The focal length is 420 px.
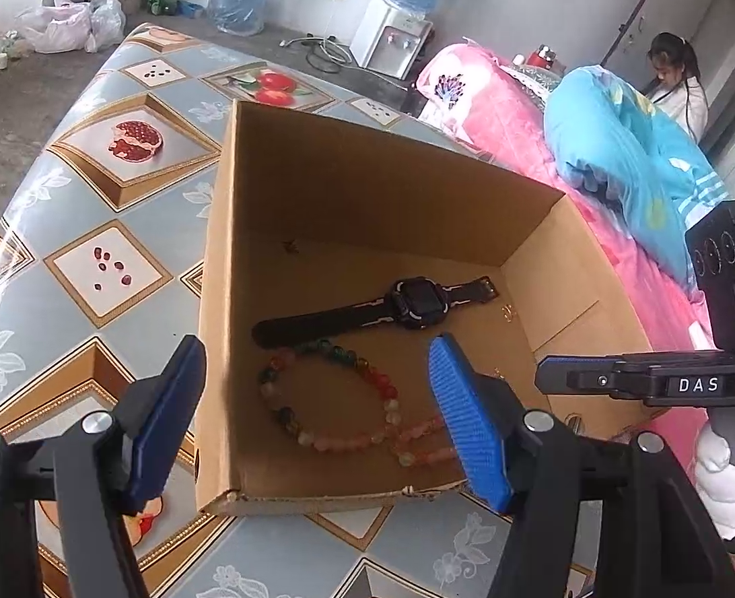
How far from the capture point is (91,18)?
100.9 cm

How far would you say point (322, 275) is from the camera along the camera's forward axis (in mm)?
319

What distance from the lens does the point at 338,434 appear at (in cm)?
25.2

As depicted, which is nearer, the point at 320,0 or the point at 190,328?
the point at 190,328

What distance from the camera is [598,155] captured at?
0.501 metres

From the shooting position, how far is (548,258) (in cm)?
36.6

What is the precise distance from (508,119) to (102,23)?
4.802 feet

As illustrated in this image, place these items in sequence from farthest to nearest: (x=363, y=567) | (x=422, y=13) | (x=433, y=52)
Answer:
(x=433, y=52)
(x=422, y=13)
(x=363, y=567)

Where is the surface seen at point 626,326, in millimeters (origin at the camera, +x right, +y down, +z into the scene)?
(207, 29, 283)

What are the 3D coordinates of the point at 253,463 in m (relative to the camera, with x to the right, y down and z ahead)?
(-0.062, 0.097, 0.219)

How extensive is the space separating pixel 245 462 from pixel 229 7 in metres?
1.961

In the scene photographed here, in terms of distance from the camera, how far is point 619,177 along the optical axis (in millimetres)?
502

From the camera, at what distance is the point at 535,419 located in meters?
0.083

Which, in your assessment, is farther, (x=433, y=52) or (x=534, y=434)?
(x=433, y=52)

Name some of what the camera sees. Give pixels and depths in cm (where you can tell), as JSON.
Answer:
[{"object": "multicolour bead bracelet", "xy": [327, 396]}, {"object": "black watch", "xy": [384, 312], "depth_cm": 31.6}, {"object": "cardboard box", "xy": [384, 188], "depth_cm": 30.5}, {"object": "pink-orange bracelet", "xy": [418, 440]}]

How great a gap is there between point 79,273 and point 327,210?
0.190 meters

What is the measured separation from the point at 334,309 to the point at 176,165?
0.186 m

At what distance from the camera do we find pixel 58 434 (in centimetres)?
17.1
